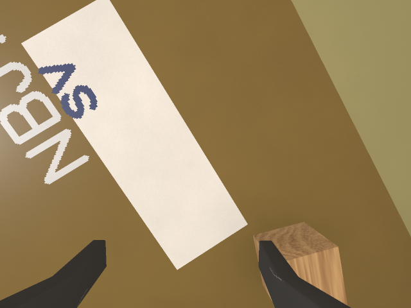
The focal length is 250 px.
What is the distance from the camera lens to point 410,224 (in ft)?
0.557

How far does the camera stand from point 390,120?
161mm

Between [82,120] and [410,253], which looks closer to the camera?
[82,120]

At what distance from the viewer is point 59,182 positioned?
0.459 feet

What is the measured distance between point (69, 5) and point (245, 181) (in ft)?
0.449

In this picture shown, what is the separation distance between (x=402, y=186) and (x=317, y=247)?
0.288 feet

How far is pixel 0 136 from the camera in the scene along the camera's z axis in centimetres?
13.4

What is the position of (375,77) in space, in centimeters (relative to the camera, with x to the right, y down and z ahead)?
(10.7, -4.8, 15.7)

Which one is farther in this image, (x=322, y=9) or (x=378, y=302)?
(x=378, y=302)

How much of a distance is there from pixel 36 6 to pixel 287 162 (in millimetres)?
164

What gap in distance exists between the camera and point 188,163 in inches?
5.79

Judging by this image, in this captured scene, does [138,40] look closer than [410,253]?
Yes

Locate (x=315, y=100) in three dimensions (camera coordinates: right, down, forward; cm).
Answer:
(6.7, -3.3, 15.2)

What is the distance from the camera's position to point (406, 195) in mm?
167

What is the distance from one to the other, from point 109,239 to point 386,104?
0.626 feet

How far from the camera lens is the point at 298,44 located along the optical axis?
5.82 inches

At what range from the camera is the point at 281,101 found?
15.0 cm

